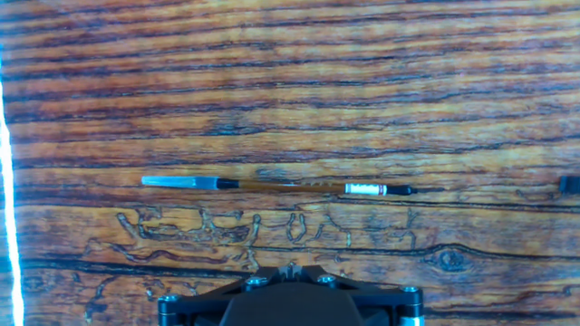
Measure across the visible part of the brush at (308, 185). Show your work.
Physical size: about 25.1 cm
Edge pixels: (141, 181), (416, 189)
Size in the image = sqrt((416 - 141)^2 + (189 - 181)^2) = 275 px
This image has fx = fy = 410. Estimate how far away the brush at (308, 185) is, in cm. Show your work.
Distance = focal length * physical size / size in the image = 410 * 25.1 / 275 = 37.4 cm
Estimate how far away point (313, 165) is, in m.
0.377
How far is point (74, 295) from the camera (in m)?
0.390
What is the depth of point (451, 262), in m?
0.368
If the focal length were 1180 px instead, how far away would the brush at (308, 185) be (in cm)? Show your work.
Distance = focal length * physical size / size in the image = 1180 * 25.1 / 275 = 107.7 cm
